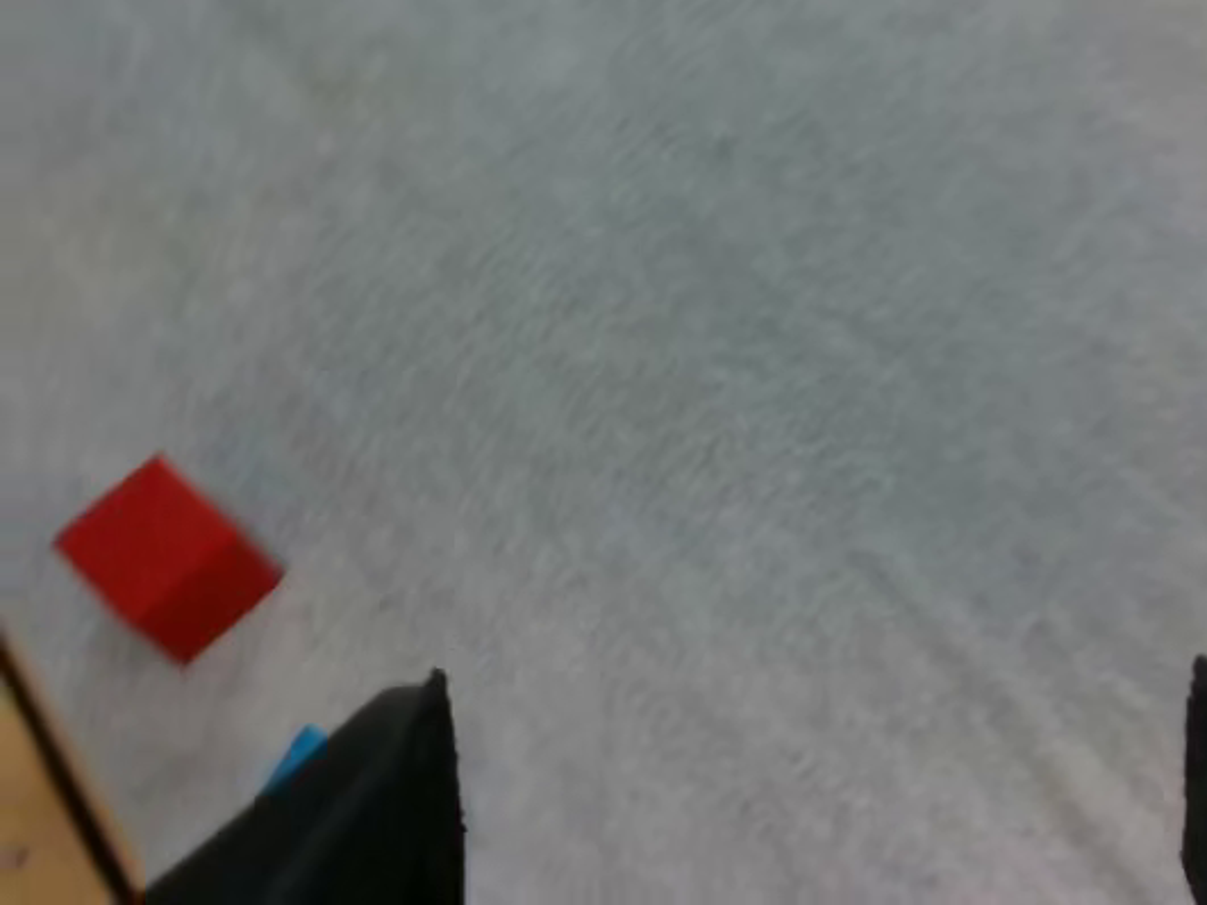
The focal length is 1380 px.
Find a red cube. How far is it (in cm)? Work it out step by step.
Position in the image: (153, 546)
Edges: (104, 497), (231, 624)
Size in the image = sqrt((231 - 104)**2 + (624 - 497)**2) = 180 px
Real size ~ 5.3 cm
Distance from the camera = focal length * real size / size in the image = 1380 * 5.3 / 180 = 40.6 cm
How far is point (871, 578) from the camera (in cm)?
42.8
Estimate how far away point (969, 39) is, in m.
0.546
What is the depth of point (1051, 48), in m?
0.541
